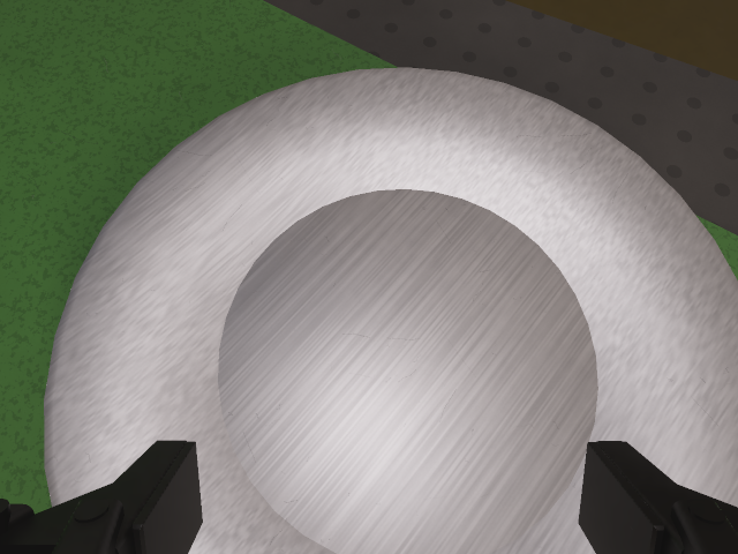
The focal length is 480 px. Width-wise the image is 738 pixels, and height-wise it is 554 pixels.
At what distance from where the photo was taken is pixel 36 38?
0.25 metres

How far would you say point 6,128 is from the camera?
8.94 inches

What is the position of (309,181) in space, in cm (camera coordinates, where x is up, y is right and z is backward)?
(4.2, -2.6, -21.0)

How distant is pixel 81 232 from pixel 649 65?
0.29 meters

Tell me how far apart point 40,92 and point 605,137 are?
266 mm

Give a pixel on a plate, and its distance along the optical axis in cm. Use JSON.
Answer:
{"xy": [397, 322], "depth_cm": 19.1}

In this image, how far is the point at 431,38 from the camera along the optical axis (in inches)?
10.00

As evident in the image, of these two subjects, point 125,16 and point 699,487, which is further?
point 125,16

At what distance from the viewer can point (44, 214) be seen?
0.692 feet

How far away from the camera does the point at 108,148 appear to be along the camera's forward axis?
224 mm

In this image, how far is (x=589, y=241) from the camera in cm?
20.0

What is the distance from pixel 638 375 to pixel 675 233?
6.0cm

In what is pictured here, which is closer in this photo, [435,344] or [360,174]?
[435,344]

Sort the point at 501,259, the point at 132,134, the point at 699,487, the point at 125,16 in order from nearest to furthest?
the point at 699,487 < the point at 501,259 < the point at 132,134 < the point at 125,16

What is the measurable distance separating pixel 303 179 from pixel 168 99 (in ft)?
0.28

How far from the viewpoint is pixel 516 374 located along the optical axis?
18.5cm

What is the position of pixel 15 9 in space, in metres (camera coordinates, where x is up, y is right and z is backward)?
(0.142, -0.188, -0.255)

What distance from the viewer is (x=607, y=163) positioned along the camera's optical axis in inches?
8.04
